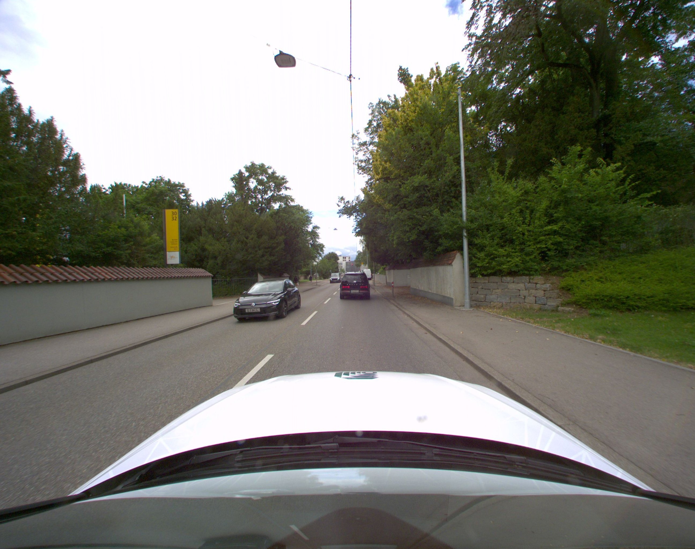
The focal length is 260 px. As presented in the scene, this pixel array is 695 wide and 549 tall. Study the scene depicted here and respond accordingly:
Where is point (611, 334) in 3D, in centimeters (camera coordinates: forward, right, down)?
(524, 522, 123)

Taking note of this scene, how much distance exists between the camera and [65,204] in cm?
850

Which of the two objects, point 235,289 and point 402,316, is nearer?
point 402,316

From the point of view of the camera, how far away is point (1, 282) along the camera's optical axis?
6.15 meters

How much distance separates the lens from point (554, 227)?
27.5ft

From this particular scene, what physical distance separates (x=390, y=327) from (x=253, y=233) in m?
18.0

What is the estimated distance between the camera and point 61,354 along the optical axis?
553cm

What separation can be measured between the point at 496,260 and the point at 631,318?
12.2ft

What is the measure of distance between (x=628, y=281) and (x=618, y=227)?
2.02 meters

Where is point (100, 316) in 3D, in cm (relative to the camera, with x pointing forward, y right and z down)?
(852, -824, 142)

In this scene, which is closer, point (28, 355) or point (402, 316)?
point (28, 355)

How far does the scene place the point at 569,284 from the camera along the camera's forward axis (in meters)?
8.08

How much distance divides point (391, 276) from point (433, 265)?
15.7 meters

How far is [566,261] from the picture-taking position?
28.2 ft

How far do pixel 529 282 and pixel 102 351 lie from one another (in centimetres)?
1188

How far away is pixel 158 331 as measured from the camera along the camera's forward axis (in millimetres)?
7778

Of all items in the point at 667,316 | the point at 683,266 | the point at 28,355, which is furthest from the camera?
the point at 683,266

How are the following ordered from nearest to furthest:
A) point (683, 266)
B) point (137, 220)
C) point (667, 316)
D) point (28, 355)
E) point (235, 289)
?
1. point (28, 355)
2. point (667, 316)
3. point (683, 266)
4. point (137, 220)
5. point (235, 289)

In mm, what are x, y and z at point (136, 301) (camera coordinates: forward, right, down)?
(9953, -8270, 1065)

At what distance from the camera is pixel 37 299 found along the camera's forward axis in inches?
271

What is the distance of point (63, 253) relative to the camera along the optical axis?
8.18 metres

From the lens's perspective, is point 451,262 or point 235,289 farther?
point 235,289

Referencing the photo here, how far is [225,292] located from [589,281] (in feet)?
76.5
